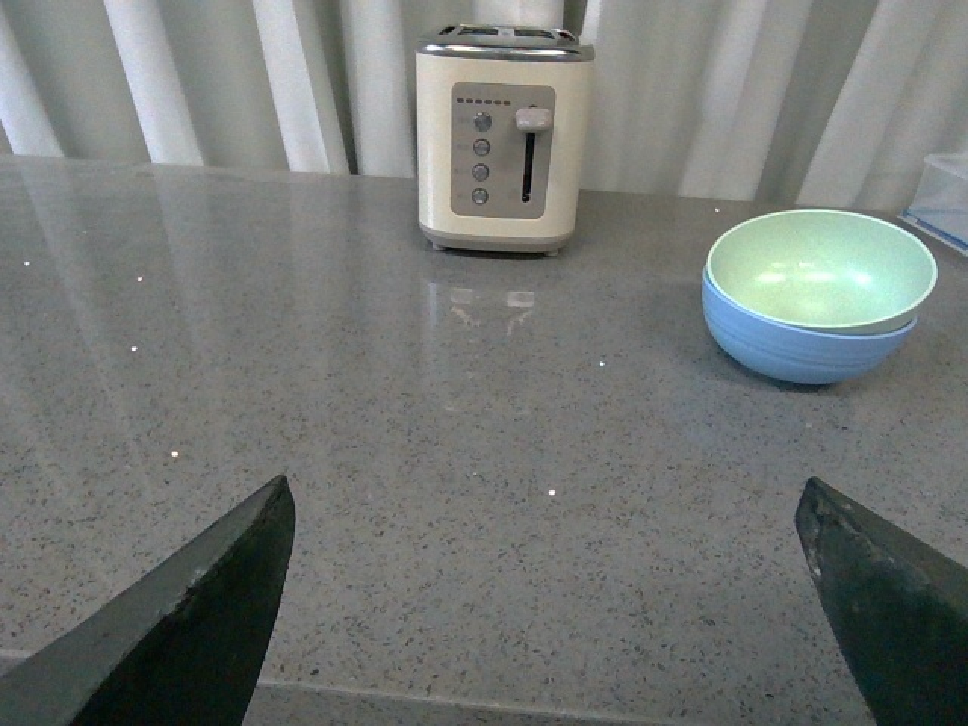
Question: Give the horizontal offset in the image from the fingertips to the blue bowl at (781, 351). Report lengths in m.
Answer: right 0.178

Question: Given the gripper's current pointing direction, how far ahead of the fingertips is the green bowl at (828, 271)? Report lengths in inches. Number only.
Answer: 13.2

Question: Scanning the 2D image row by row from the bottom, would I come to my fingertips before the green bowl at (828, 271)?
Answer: yes

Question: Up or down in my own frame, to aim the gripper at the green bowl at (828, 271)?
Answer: down

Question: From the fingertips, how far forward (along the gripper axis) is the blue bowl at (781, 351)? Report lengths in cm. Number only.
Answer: 25.5

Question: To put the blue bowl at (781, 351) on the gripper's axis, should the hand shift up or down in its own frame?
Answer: down

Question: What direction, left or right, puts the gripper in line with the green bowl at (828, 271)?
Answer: right

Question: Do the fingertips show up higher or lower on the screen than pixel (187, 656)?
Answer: higher

